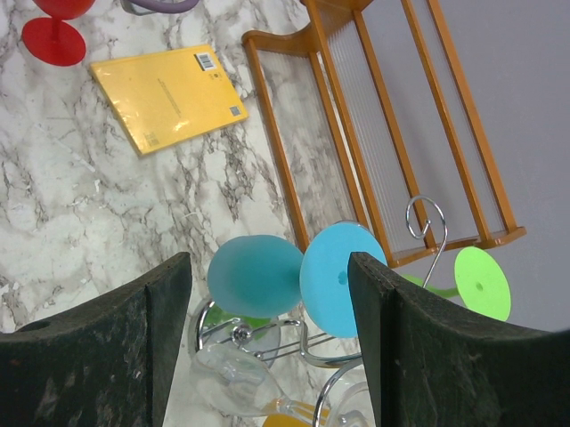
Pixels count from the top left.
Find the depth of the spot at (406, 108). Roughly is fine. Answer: Relative to the camera, the spot at (406, 108) sits at a depth of 26 inches.
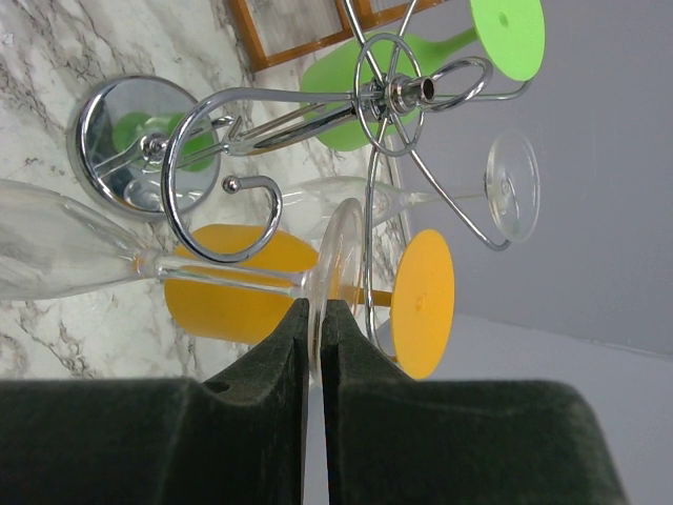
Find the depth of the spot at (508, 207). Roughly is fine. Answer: Relative to the camera, the spot at (508, 207) sits at a depth of 10 inches.
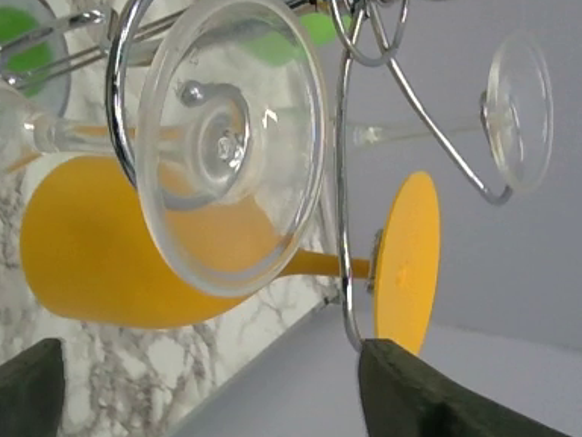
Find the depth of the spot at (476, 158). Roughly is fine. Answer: Relative to the camera, the spot at (476, 158) sits at a depth of 25 inches.
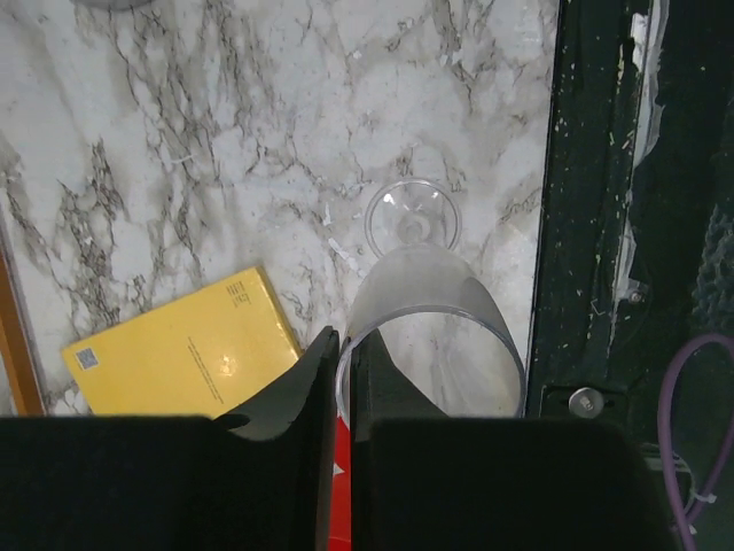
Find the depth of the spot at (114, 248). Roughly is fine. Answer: Relative to the camera, the spot at (114, 248) sits at a depth of 16 inches.
